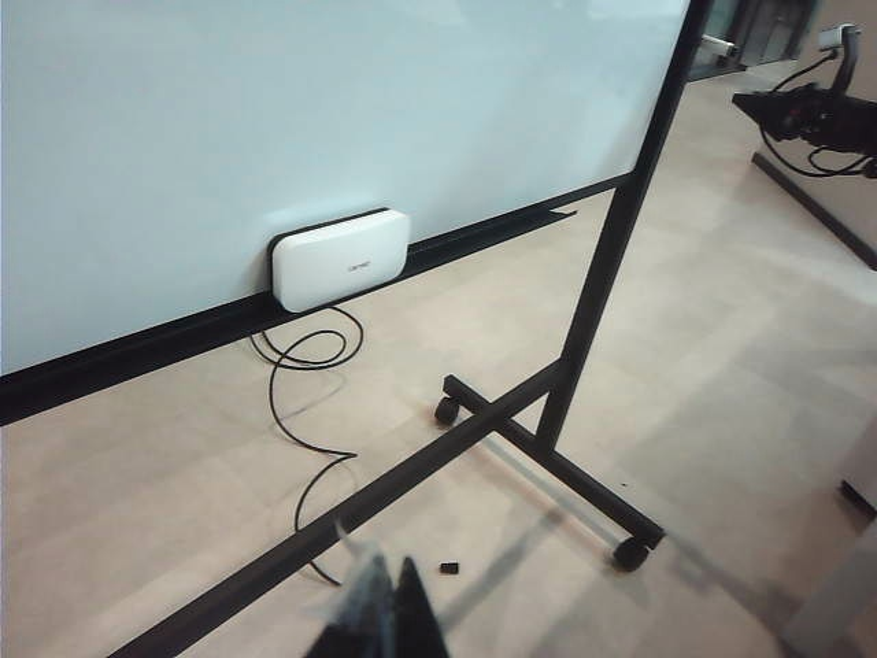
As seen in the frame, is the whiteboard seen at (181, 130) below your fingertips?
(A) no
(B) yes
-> A
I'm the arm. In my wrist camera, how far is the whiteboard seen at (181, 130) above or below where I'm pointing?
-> Up 2 millimetres.
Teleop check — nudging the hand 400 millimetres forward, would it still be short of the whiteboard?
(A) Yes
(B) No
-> B
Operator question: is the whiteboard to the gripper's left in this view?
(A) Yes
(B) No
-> A
